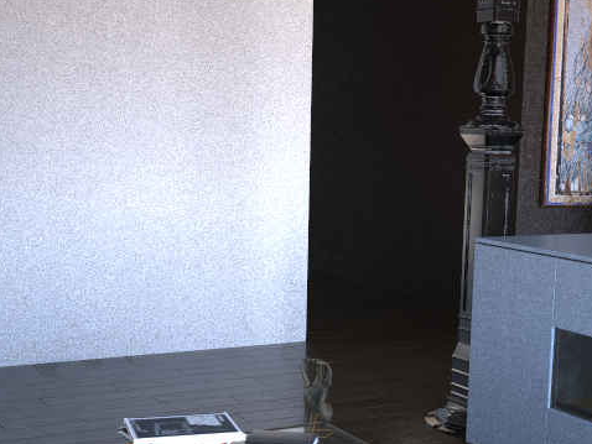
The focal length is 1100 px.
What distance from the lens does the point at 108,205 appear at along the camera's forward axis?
227 inches

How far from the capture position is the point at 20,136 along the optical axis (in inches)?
218

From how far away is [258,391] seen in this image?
16.9ft

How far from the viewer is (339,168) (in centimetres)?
904

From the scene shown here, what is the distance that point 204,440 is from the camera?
269 centimetres

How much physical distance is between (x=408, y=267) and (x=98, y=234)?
9.99ft

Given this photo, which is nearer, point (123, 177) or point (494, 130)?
point (494, 130)

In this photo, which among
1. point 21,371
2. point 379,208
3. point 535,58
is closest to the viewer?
point 21,371

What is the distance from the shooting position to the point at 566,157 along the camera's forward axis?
7.08m

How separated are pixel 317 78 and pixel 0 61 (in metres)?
4.22

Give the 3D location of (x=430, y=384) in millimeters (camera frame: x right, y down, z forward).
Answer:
(665, 802, 5369)

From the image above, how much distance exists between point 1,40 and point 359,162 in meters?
3.84

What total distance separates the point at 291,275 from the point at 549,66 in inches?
85.9

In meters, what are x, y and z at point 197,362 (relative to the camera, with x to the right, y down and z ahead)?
(-0.52, 0.74, 5.76)

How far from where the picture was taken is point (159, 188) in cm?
589

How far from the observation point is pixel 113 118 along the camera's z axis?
5753mm

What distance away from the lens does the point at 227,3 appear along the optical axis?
5.98 m

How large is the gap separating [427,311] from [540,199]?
1.11m

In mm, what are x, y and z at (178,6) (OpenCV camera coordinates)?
(-604, -1115, 5860)

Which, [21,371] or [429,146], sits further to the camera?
[429,146]

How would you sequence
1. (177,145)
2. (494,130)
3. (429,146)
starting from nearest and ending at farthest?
(494,130) < (177,145) < (429,146)

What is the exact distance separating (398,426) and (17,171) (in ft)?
7.64

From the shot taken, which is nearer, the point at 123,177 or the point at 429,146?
the point at 123,177
